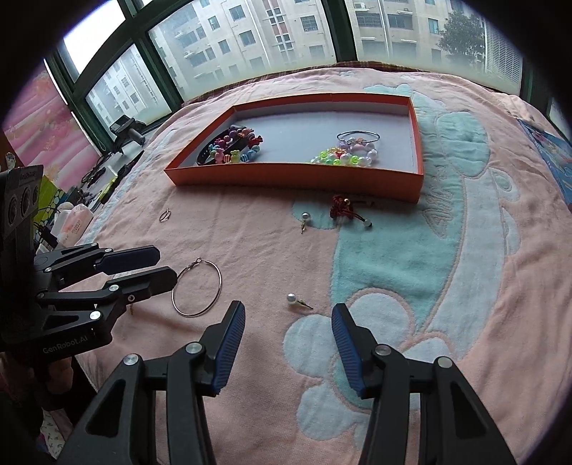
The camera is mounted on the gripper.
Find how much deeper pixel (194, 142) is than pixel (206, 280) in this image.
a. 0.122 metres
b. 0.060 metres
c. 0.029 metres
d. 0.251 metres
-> a
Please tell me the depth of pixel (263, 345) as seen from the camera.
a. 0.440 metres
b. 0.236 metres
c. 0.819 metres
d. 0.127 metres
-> d
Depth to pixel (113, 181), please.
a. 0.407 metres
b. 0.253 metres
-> a
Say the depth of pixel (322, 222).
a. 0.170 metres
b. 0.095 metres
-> a
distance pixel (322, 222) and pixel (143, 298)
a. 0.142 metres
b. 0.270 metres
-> a
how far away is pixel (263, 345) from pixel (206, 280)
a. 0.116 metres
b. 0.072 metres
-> b
